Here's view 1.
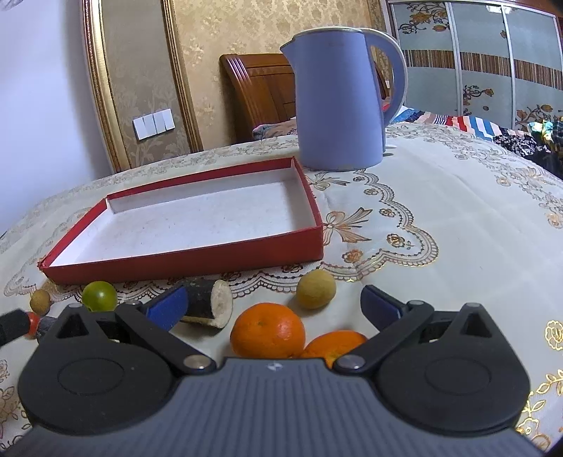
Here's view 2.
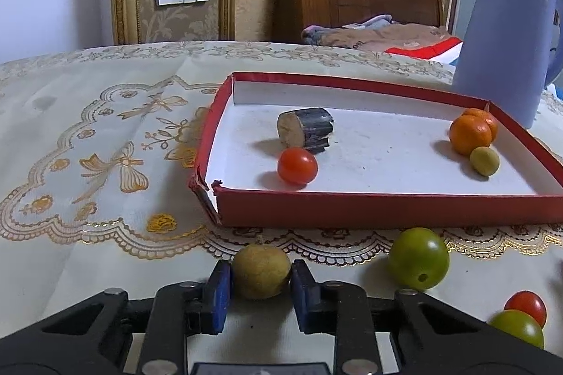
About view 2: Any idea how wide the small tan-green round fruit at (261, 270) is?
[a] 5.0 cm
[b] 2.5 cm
b
